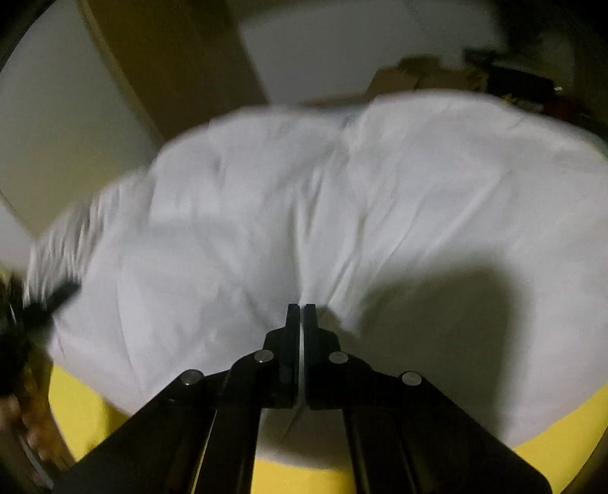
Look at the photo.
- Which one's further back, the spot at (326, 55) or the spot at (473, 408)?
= spot at (326, 55)
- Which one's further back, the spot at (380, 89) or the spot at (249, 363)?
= spot at (380, 89)
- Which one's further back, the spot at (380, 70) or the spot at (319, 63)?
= spot at (319, 63)
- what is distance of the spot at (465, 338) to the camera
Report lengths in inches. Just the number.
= 3.7
